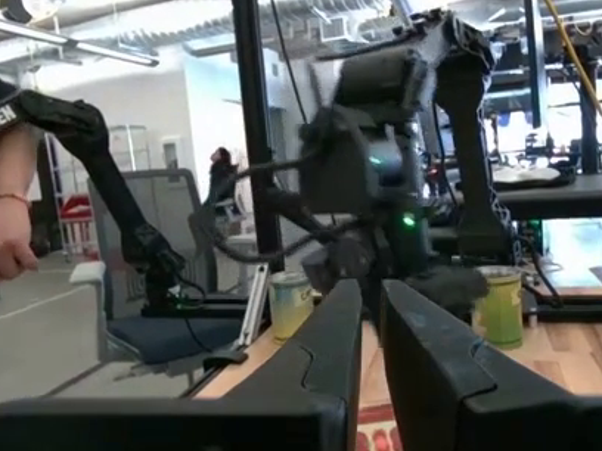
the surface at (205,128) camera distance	4044 millimetres.
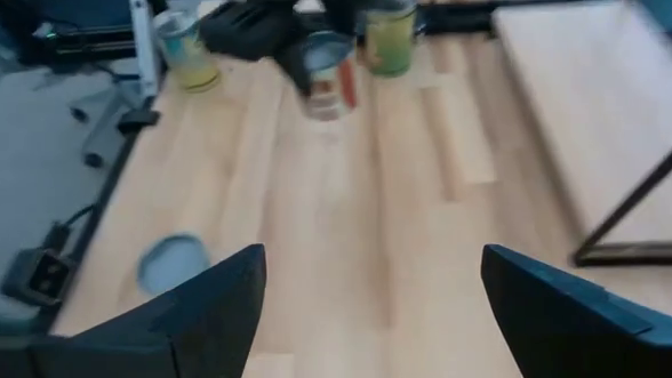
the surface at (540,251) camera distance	370 millimetres.
